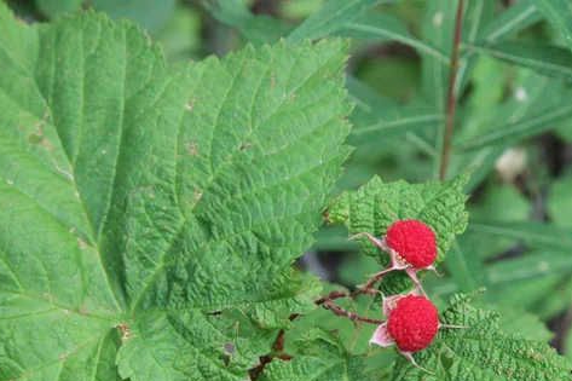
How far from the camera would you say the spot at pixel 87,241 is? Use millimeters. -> 353mm.
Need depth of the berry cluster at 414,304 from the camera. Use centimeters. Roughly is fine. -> 30cm.
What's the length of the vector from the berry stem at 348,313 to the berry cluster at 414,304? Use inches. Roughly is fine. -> 1in.
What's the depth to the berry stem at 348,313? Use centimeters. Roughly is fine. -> 32cm.
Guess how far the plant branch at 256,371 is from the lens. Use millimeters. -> 340mm.
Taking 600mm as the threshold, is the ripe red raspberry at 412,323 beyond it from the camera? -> No.
